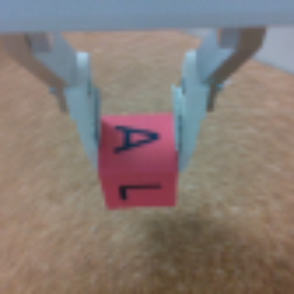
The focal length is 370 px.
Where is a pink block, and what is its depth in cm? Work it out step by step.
Position in the image: (141, 162)
Endpoints: (98, 163), (175, 158)
Size in pixels = √((175 − 98)² + (163 − 158)²) = 77 px
Physical size ≈ 3.6 cm
Distance = focal length × physical size / size in pixels = 370 × 3.6 / 77 = 17.3 cm
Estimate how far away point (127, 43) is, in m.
0.376
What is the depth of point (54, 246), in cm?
23.7
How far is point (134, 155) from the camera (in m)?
0.173
